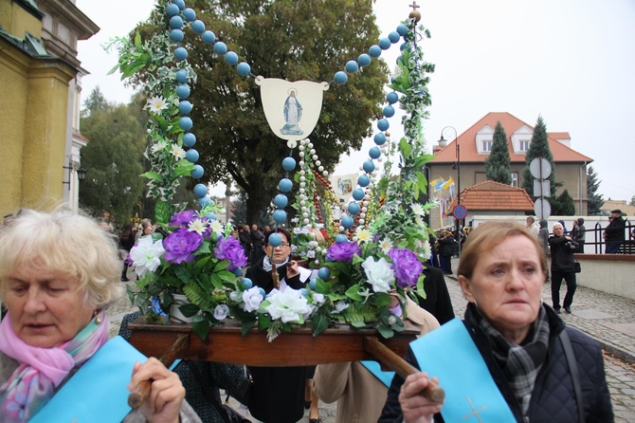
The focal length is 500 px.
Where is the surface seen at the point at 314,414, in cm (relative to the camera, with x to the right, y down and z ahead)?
(-3, 191, 468)

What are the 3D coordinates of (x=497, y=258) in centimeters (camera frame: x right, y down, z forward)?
(65, 17, 179)

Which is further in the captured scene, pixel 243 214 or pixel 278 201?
pixel 243 214

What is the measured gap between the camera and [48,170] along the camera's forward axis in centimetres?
732

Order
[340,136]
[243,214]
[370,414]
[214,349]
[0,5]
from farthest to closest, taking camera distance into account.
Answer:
[243,214], [0,5], [340,136], [370,414], [214,349]

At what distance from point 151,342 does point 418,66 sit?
1961mm

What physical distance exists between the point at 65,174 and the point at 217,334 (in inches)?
365

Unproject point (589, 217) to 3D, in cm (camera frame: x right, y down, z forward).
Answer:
(1315, 30, 2405)

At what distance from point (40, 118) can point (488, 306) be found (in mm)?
7409

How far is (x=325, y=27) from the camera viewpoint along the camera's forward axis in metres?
6.15

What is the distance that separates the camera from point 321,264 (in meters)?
2.61

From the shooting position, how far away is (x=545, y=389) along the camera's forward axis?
168 centimetres

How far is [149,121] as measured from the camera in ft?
8.50

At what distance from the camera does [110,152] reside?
118ft

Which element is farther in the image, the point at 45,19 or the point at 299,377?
the point at 45,19

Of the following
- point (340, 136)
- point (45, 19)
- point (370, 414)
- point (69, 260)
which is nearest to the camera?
point (69, 260)

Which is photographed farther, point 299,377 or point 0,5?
point 0,5

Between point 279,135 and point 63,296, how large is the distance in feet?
5.29

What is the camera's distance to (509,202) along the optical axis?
28016mm

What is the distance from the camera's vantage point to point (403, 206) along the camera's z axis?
8.54 feet

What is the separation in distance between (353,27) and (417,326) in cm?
474

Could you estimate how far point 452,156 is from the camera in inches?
1829

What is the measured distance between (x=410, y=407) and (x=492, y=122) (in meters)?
54.3
